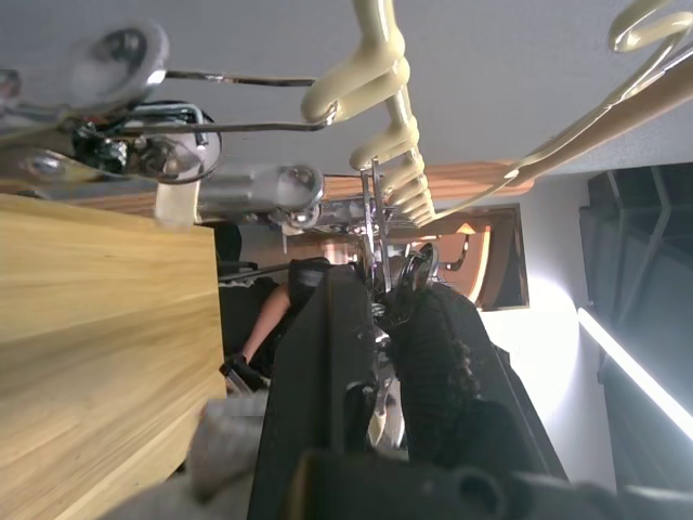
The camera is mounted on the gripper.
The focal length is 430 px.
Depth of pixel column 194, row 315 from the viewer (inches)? Roughly 20.8 inches
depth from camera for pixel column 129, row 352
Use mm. Roughly 409 millimetres
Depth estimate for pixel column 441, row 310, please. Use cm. Roughly 7.7 centimetres
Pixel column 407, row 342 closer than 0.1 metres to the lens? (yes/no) Yes
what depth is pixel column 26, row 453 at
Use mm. Roughly 291 millimetres
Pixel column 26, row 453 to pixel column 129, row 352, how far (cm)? Roughly 12.6 centimetres
